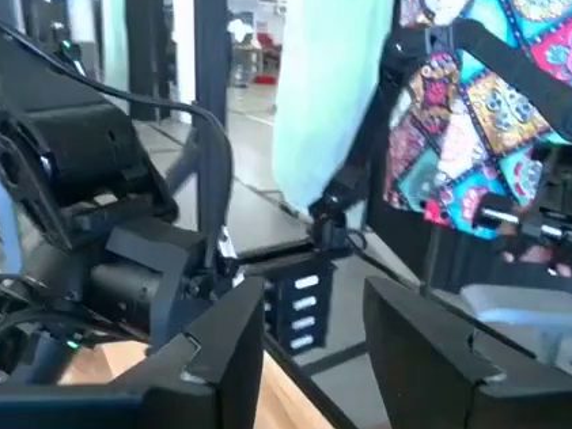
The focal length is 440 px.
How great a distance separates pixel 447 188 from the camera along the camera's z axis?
6.965 feet

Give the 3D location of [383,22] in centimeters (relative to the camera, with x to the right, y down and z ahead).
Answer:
(55.6, -109.4, 252.2)

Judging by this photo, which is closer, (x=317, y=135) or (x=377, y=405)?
(x=377, y=405)

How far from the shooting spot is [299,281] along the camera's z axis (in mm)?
779

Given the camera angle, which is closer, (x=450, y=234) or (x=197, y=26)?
(x=197, y=26)

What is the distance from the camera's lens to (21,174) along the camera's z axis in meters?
0.242

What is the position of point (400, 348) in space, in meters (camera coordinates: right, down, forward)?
(0.022, 0.025, 0.083)

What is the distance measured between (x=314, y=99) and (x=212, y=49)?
2331 mm

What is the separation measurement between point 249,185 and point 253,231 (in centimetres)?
100.3

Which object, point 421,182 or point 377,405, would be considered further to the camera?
point 421,182

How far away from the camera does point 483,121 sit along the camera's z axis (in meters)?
1.922

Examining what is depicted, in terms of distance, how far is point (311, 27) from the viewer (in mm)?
2670

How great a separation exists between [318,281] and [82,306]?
1.911 feet

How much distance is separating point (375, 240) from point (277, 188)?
107.4 cm

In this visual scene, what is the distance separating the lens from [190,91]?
0.582 metres

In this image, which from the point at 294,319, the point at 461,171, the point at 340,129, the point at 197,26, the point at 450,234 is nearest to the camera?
the point at 197,26

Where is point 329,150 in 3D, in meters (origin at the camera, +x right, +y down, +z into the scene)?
(0.285, -0.425, 2.924)

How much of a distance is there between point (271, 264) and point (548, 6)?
160.0cm

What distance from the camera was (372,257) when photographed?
2781 mm

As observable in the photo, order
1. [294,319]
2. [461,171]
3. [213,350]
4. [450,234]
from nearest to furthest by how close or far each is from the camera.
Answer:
[213,350]
[294,319]
[461,171]
[450,234]

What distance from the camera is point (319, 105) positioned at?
2822 millimetres

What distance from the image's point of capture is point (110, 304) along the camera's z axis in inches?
9.67

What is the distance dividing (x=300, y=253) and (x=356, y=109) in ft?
6.989
